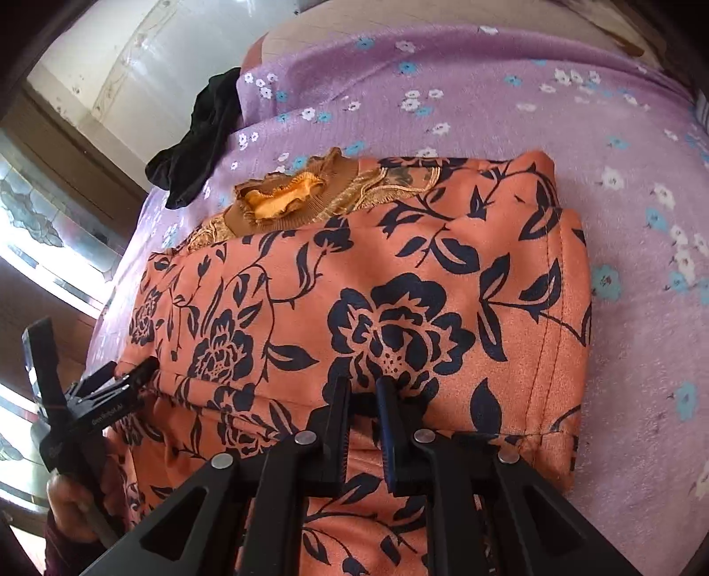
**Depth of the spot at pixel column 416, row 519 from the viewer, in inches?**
It's about 3.5 inches away.

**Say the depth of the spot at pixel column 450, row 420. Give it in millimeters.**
About 97 millimeters from the camera.

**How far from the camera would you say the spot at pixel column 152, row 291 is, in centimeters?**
The spot at pixel column 152, row 291 sits about 26.1 centimeters away.

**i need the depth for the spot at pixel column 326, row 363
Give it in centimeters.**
Its depth is about 13.7 centimeters.

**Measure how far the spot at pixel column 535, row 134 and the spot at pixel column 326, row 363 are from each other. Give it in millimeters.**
Somewhere around 247 millimeters.

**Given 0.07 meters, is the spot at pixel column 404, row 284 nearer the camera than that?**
no

